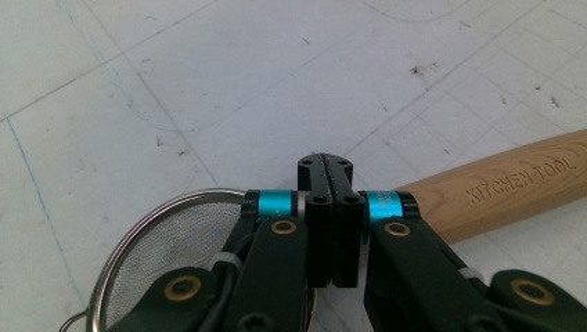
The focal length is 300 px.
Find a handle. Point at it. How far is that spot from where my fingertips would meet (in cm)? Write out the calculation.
Where the fingertips would meet: pixel (319, 186), depth ~ 11.4 cm
Handle: pixel (497, 190), depth ~ 9.8 cm
Ahead = object depth - fingertip depth = 9.8 - 11.4 = -1.6 cm
Right of the fingertips ~ 5.7 cm
Down from the fingertips ~ 0.0 cm
Total distance = sqrt(ahead**2 + right**2 + down**2) = sqrt((-1.6)**2 + 5.7**2 + 0.0**2) = 5.9 cm
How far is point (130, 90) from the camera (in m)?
0.151
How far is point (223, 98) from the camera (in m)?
0.144
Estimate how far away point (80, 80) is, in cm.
15.7
